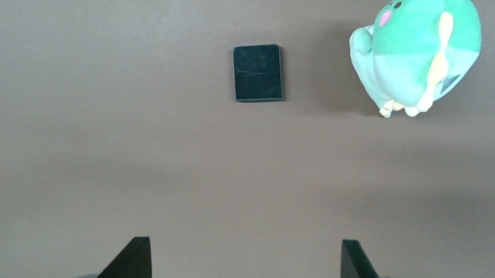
Q: sideways and vertical correction to aim the gripper at the green plush dinosaur? Reply in plain English.
A: To aim the arm at the green plush dinosaur, jog it 15.4cm right and 12.0cm up.
Q: What's the along-axis gap between the gripper tips and the green plush dinosaur? Reply in plain English.
A: The gripper's remaining advance to be level with the green plush dinosaur is 16.1cm.
Q: How far is the phone displaced vertically from the end effector's aim, in the end effector frame? Reply in plain English.
A: Measured in the wrist cam image, the phone's vertical distance from the end effector's aim line is 10.6cm up.
Q: How far forward must the end effector still travel before its fingertips draw level with the phone? Reply in plain English.
A: The approach-axis offset between the TCP and the phone is 34.2cm.
